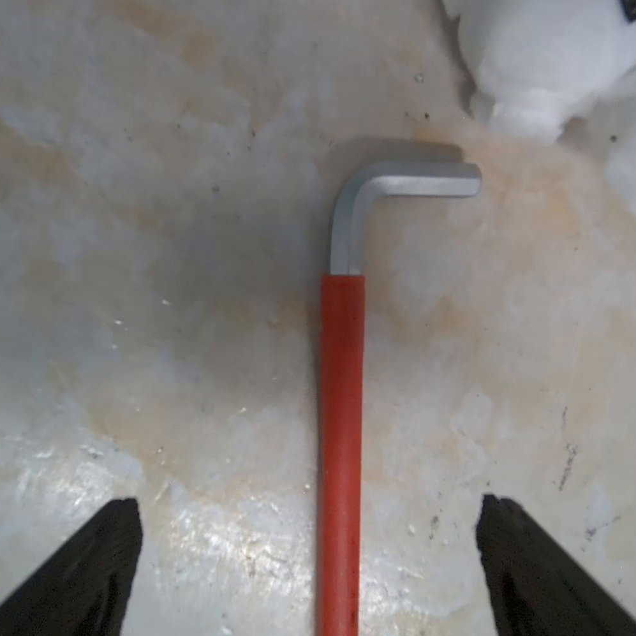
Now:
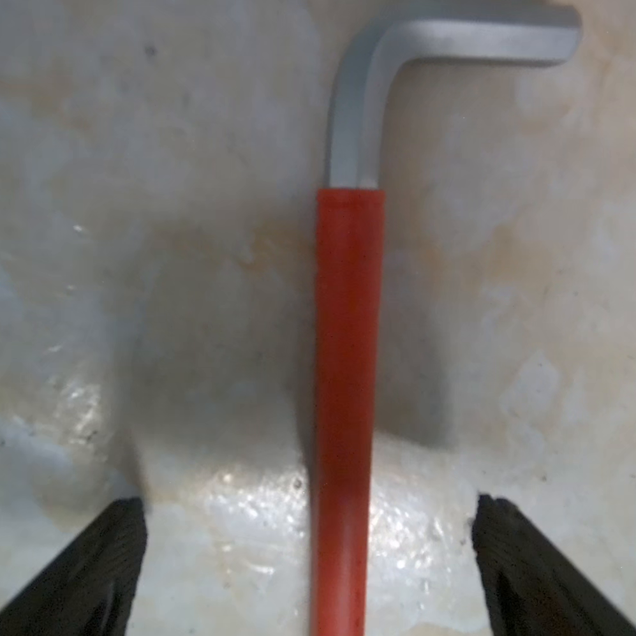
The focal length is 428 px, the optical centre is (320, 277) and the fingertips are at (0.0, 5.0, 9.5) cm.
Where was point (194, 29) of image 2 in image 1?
[244, 176]
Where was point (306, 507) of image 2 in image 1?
[313, 505]
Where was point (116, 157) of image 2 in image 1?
[190, 254]
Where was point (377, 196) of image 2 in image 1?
[361, 279]
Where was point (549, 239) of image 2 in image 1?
[477, 306]
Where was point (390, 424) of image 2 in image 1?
[373, 441]
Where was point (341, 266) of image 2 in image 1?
[338, 326]
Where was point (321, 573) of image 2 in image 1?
[326, 557]
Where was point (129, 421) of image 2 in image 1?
[186, 439]
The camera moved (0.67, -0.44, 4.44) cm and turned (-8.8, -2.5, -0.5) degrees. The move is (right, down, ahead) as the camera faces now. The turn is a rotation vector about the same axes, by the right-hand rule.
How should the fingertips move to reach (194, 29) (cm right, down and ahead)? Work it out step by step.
In image 1: (244, 176)
Lens distortion: small, but non-square pixels can throw off triangulation
Depth ≈ 8.2 cm
Right of the camera ≈ -2.4 cm
Down from the camera ≈ -4.5 cm
Offset = (right, down, depth) − fingertips = (-2.4, -4.5, 8.2) − (0.0, 5.0, 9.5) = (-2.4, -9.5, -1.3) cm
Between the fingers? no
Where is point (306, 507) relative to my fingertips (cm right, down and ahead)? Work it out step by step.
In image 1: (313, 505)
Lens distortion: small
With the camera's turn undone = (313, 505) rotated by (8.8, 2.5, 0.5) degrees = (330, 426)
Shift in y = 426 − 507 = -81 px
Pixels from centre = 426 − 277 = 149 px
Depth = (focal length × move down − pixels from centre × move ahead) / shift = (428 × (-0.44) − 149 × 4.44) / (-81) = (-188.32 − 661.56) / (-81) = -849.88 / (-81) = 10.5 cm
Right of the camera ≈ -0.3 cm
Down from the camera ≈ 5.3 cm
Offset = (right, down, depth) − fingertips = (-0.3, 5.3, 10.5) − (0.0, 5.0, 9.5) = (-0.3, 0.3, 1.0) cm
Between the fingers? maybe
